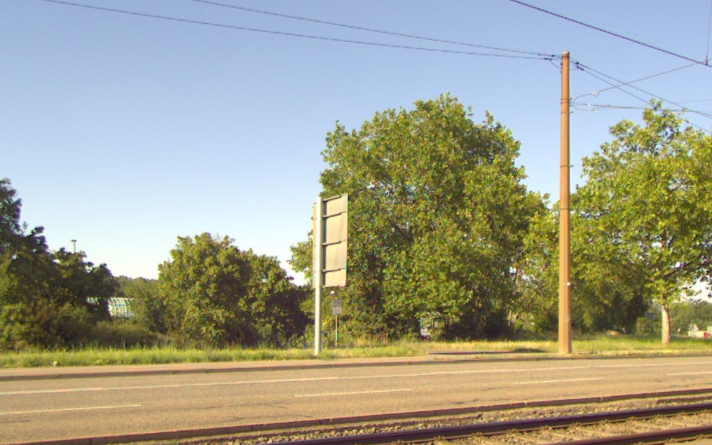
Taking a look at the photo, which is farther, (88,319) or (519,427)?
(88,319)

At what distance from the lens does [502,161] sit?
4375cm

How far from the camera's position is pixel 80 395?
1165cm

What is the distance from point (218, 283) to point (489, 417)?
889 inches

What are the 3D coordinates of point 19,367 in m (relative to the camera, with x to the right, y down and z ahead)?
(-8.25, 3.40, 16.19)

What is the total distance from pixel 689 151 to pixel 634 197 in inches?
164

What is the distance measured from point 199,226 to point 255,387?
1983cm

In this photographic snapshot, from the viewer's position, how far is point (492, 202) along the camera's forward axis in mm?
43961

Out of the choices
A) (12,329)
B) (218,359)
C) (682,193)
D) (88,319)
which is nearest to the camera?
(218,359)

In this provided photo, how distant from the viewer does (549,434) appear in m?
9.23

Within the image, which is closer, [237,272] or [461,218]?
[237,272]

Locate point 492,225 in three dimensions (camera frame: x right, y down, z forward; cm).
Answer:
(848, 26, 4429)

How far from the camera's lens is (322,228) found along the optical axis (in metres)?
26.1

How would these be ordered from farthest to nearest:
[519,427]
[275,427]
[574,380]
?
[574,380] → [519,427] → [275,427]

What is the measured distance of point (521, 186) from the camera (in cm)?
4293

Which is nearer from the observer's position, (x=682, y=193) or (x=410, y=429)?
(x=410, y=429)

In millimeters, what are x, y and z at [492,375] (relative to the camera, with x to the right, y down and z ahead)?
(3303, 3577, 16794)

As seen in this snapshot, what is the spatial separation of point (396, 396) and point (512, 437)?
3.27 m

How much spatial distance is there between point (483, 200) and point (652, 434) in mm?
34227

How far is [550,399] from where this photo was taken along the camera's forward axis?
11591 millimetres

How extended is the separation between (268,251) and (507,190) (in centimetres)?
2010

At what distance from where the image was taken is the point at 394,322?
4508 centimetres

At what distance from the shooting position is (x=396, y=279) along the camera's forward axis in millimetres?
43919
